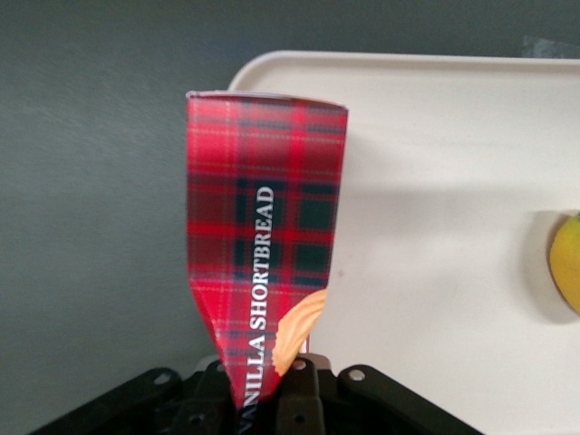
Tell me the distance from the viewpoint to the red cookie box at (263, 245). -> 9.8 cm.
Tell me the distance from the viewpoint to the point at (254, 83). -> 20.1 cm.
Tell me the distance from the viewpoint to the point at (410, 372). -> 24.0 cm.
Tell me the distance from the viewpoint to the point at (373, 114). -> 21.2 cm.
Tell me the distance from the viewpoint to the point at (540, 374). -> 25.1 cm.
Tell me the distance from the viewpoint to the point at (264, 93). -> 9.4 cm.
